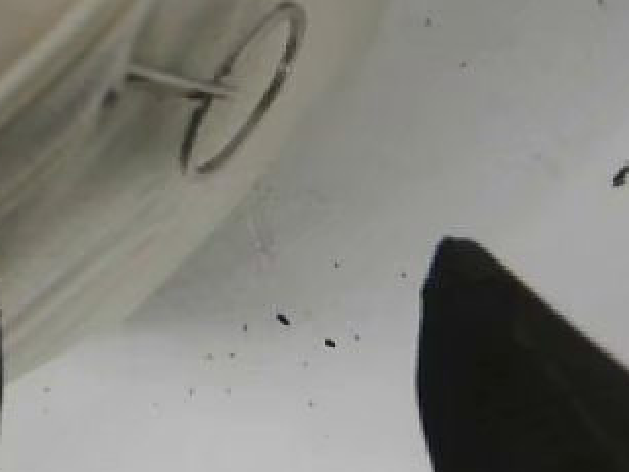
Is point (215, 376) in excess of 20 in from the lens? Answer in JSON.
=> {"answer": false}
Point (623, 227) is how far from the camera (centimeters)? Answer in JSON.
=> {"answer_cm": 20.1}
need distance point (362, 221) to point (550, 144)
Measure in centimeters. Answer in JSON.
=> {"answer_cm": 4.1}
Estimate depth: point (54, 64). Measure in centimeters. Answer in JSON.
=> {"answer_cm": 9.7}
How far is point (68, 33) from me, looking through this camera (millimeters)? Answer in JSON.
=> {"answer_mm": 95}
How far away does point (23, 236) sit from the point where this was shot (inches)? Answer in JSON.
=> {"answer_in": 5.1}
